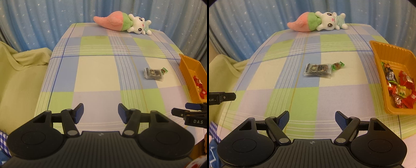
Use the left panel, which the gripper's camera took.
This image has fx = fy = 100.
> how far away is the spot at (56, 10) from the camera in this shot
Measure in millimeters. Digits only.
572
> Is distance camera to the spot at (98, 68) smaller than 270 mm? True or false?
False.
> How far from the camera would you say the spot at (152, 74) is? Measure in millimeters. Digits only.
319
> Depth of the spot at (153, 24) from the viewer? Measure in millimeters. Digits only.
665
